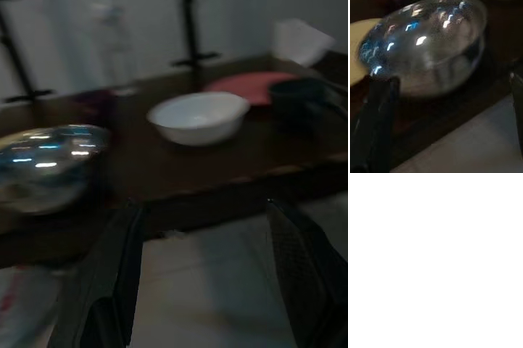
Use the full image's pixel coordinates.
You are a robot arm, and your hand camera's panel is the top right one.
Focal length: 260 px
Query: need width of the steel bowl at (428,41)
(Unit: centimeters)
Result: 18.6
